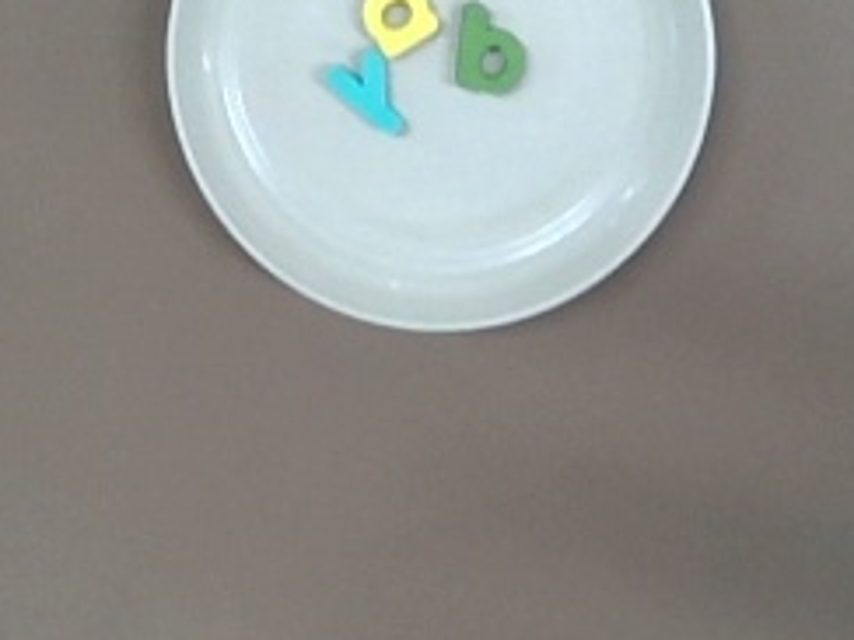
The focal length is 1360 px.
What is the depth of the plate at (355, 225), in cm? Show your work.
True size ≈ 19.8 cm
Edges: (166, 57), (715, 57)
Size in the image = 715 - 166 = 549 px
Depth = focal length * true size / size in the image = 1360 * 19.8 / 549 = 49.0 cm
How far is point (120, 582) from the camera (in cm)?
57.9
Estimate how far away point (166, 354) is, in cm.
55.0
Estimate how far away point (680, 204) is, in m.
0.527
